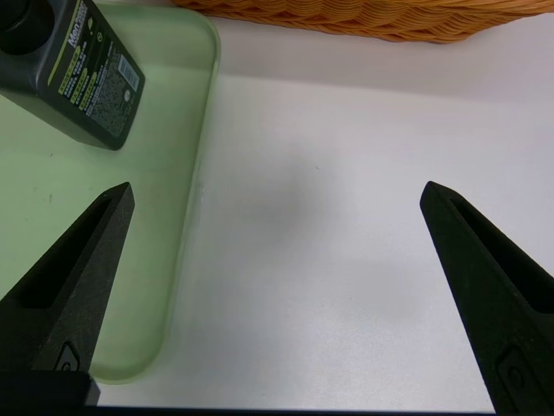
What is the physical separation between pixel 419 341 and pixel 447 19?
0.202 m

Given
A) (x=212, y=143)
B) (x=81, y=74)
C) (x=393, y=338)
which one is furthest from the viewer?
(x=212, y=143)

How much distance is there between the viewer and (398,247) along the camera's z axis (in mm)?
260

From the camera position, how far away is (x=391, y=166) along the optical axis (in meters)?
0.270

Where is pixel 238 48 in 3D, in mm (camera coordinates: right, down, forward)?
(-30, -121, 284)

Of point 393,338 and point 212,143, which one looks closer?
point 393,338

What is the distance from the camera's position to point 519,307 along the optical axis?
0.251ft

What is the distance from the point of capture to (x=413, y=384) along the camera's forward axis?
24.6 centimetres

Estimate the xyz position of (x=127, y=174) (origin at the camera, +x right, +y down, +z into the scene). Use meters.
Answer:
(-0.110, -0.025, 0.265)

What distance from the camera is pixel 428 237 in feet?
0.859

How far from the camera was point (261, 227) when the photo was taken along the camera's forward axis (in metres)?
0.262

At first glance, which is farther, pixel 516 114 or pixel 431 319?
pixel 516 114

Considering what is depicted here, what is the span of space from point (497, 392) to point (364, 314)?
17.3cm

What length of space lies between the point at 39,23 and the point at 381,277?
0.791ft

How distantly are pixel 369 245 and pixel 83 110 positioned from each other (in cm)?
20.0

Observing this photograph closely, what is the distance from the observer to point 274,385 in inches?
9.61

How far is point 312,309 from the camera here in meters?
0.253

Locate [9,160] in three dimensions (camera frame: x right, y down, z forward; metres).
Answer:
(-0.204, -0.036, 0.266)

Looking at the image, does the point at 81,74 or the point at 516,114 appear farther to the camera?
the point at 516,114

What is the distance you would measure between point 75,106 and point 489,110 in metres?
0.273

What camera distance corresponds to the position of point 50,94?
7.02 inches

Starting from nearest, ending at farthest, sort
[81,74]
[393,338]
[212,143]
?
[81,74] → [393,338] → [212,143]

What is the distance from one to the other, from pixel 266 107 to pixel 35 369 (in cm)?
24.3
